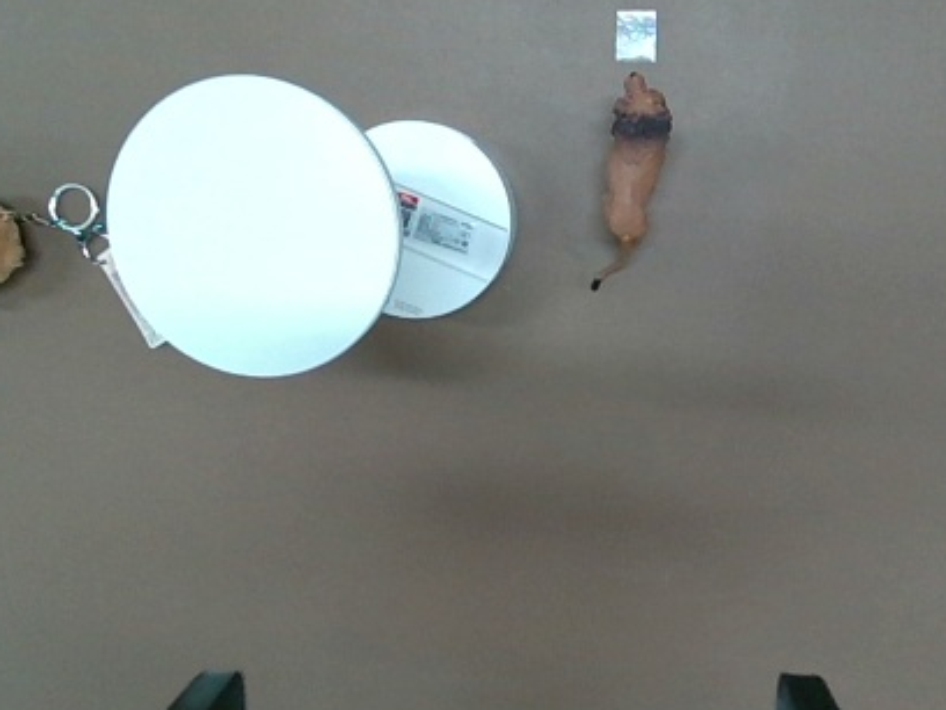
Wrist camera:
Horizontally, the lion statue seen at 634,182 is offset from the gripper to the right.
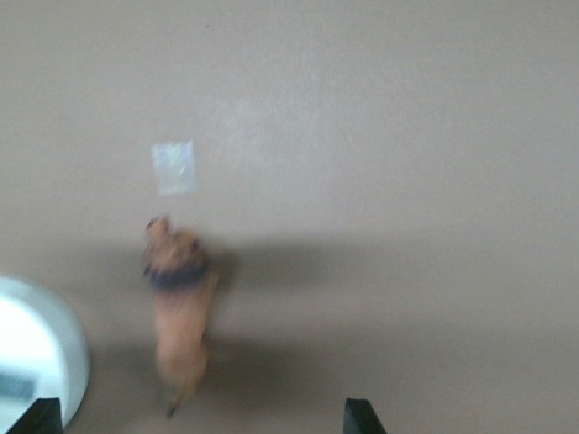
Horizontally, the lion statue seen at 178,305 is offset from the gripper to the left.
